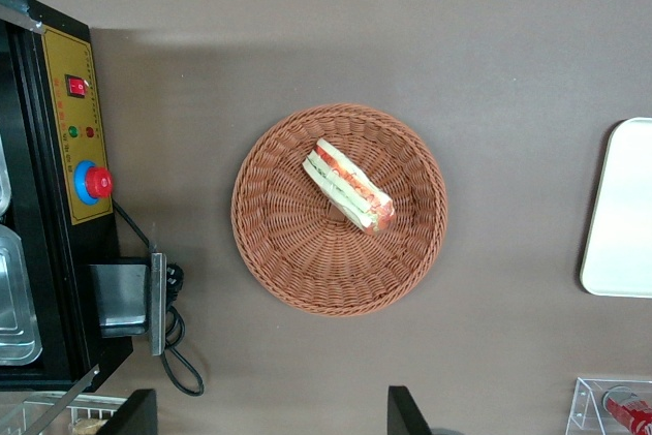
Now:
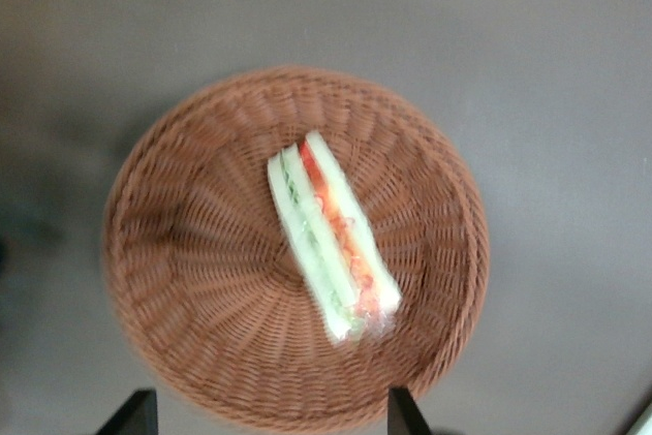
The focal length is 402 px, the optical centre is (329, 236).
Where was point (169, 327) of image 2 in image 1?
[282, 276]
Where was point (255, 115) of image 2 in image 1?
[287, 143]
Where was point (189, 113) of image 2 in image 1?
[256, 154]
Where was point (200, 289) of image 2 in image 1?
[291, 250]
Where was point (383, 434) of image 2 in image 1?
[430, 303]
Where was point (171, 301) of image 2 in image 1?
[276, 262]
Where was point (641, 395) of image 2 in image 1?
[580, 219]
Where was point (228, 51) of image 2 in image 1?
[259, 116]
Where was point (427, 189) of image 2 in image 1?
[392, 145]
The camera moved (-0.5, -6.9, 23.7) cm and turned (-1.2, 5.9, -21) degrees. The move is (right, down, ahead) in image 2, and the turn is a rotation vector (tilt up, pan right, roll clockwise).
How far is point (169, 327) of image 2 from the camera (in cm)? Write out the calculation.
Match in image 1: (282, 276)
Lens distortion: small
Corrected for the turn = (282, 276) rotated by (1.2, -5.9, 21) degrees = (230, 241)
Shift in y = 241 - 327 = -86 px
Pixels from centre = 241 - 236 = 5 px
Depth = (focal length * move down - pixels from centre * move ahead) / shift = (402 * (-6.9) - 5 * 23.7) / (-86) = (-2773.8 - 118.5) / (-86) = -2892.3 / (-86) = 33.6 cm
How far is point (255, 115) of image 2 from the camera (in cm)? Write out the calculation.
Match in image 1: (287, 143)
Lens distortion: small
Corrected for the turn = (287, 143) rotated by (1.2, -5.9, 21) degrees = (284, 116)
Shift in x = 284 - 255 = 29 px
Pixels from centre = 284 - 329 = -45 px
Depth = (focal length * move right - pixels from centre * move ahead) / shift = (402 * (-0.5) - (-45) * 23.7) / 29 = (-201 - (-1066.5)) / 29 = 865.5 / 29 = 29.8 cm
